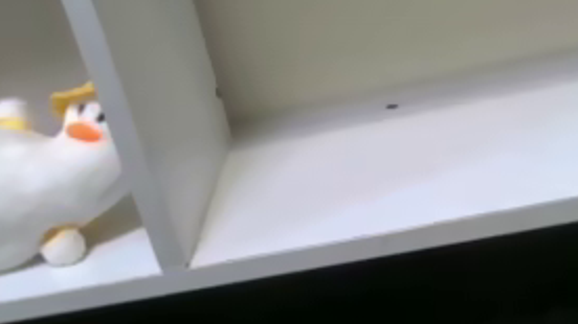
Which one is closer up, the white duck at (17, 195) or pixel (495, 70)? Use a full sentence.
Comparing how far the white duck at (17, 195) and pixel (495, 70) are from the camera, the nearer is the white duck at (17, 195).
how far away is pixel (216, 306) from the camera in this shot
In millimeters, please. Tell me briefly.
Pixel (216, 306) lies at roughly 441 mm from the camera.
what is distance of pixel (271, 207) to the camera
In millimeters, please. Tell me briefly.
Pixel (271, 207) has a depth from the camera of 355 mm.
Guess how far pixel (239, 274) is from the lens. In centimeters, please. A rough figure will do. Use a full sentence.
Relative to the camera, pixel (239, 274) sits at a depth of 31 cm.
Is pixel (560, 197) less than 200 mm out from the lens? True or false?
false
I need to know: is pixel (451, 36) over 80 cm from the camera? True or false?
false
